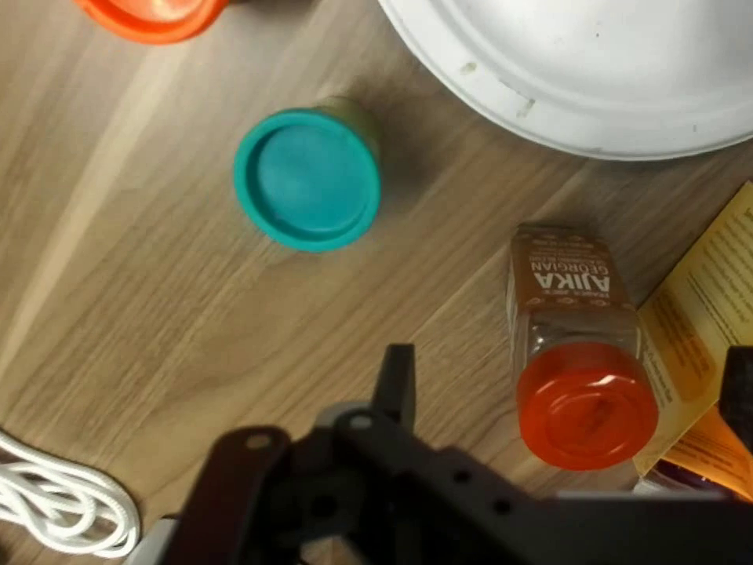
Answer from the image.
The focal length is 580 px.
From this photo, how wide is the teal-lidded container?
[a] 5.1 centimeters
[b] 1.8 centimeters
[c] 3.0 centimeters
a
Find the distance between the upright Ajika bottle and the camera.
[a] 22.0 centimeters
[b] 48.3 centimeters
a
